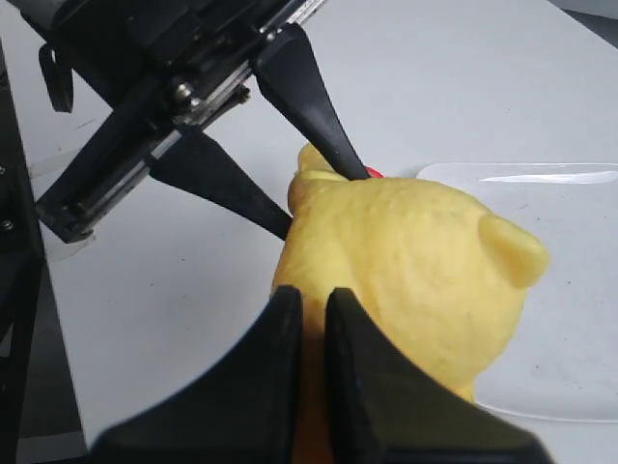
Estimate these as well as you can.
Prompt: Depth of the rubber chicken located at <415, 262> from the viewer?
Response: 141 millimeters

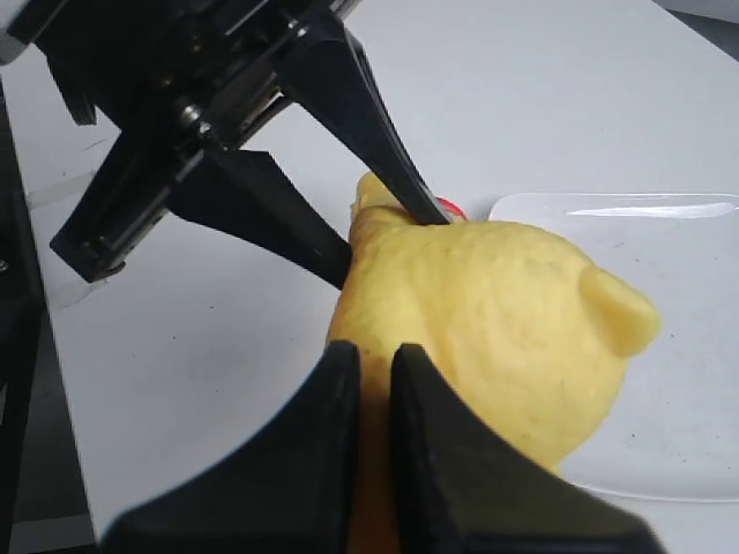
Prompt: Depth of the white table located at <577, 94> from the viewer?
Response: 550 millimeters

